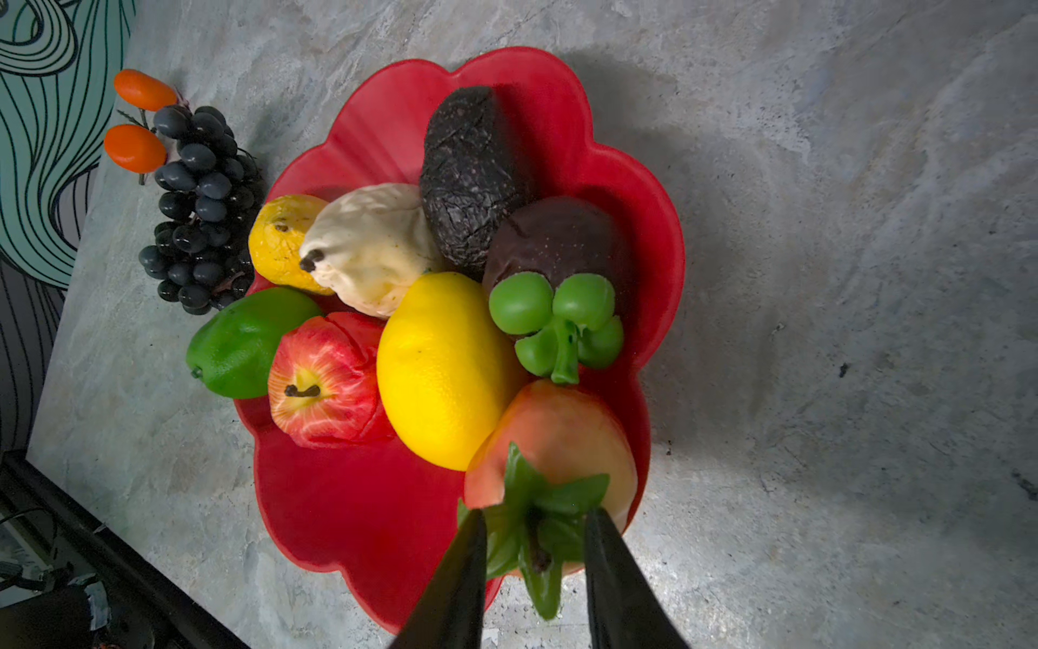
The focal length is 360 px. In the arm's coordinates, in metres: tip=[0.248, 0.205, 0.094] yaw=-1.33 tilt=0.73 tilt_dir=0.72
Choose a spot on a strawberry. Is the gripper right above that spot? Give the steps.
Strawberry: pixel (557, 432)
Where the gripper would land: (530, 528)
Gap right in the picture ≈ 0.005 m
Gap up in the picture ≈ 0.023 m
Picture right, in the arm's axes = (cos(yaw), sin(yaw)) = (cos(-1.33), sin(-1.33)) = (0.238, -0.971)
Picture up, in the arm's axes = (-sin(yaw), cos(yaw)) = (0.971, 0.238)
Move = gap right × picture right + gap up × picture up = 0.005 × (0.238, -0.971) + 0.023 × (0.971, 0.238) = (0.024, 0.001) m
Goal = tip + move = (0.248, 0.205) + (0.024, 0.001) = (0.272, 0.206) m
Distance to move = √(0.024² + 0.001²) = 0.024 m
Lined up (within 0.02 m)? 0.024 ≥ 0.02, so no
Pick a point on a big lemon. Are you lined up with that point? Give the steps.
Big lemon: pixel (444, 371)
Where the gripper would land: (530, 528)
Gap right in the picture ≈ -0.052 m
Gap up in the picture ≈ 0.040 m
Picture right, in the arm's axes = (cos(yaw), sin(yaw)) = (cos(-1.33), sin(-1.33)) = (0.238, -0.971)
Picture up, in the arm's axes = (-sin(yaw), cos(yaw)) = (0.971, 0.238)
Move = gap right × picture right + gap up × picture up = -0.052 × (0.238, -0.971) + 0.040 × (0.971, 0.238) = (0.026, 0.060) m
Goal = tip + move = (0.248, 0.205) + (0.026, 0.060) = (0.274, 0.265) m
Distance to move = √(0.026² + 0.060²) = 0.065 m
Lined up (within 0.02 m)? 0.065 ≥ 0.02, so no
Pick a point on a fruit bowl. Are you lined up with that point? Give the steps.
Fruit bowl: pixel (347, 507)
Where the gripper would land: (530, 528)
Gap right in the picture ≈ -0.131 m
Gap up in the picture ≈ -0.026 m (as if seen from straight overhead; perspective puts the point's pixel above the landing spot)
Picture right, in the arm's axes = (cos(yaw), sin(yaw)) = (cos(-1.33), sin(-1.33)) = (0.238, -0.971)
Picture up, in the arm's axes = (-sin(yaw), cos(yaw)) = (0.971, 0.238)
Move = gap right × picture right + gap up × picture up = -0.131 × (0.238, -0.971) + (-0.026) × (0.971, 0.238) = (-0.056, 0.121) m
Goal = tip + move = (0.248, 0.205) + (-0.056, 0.121) = (0.192, 0.326) m
Distance to move = √((-0.056)² + 0.121²) = 0.133 m
Lined up (within 0.02 m)? 0.133 ≥ 0.02, so no
